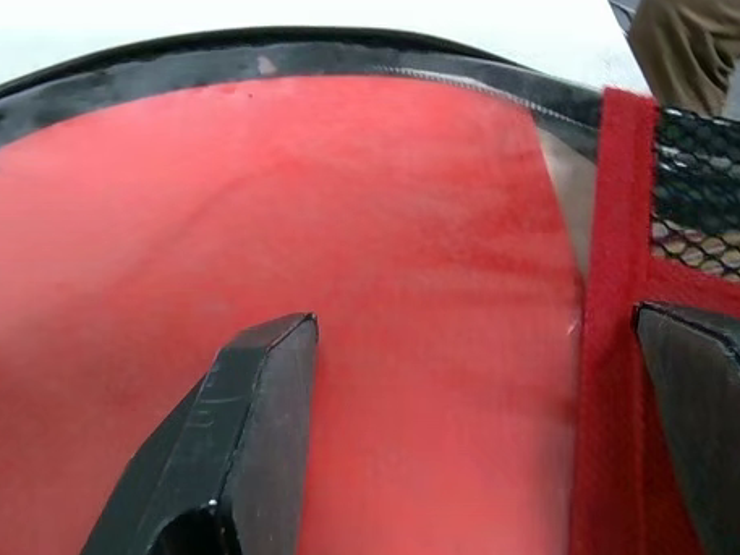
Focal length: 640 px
camera proximity the spot at (431, 440) vs the spot at (81, 249): The spot at (431, 440)
more remote of the paddle seen at (301, 288) and the spot at (237, 104): The spot at (237, 104)
estimated depth of the spot at (674, 283): 0.114 meters
the spot at (527, 62) vs the spot at (595, 457) closest: The spot at (595, 457)
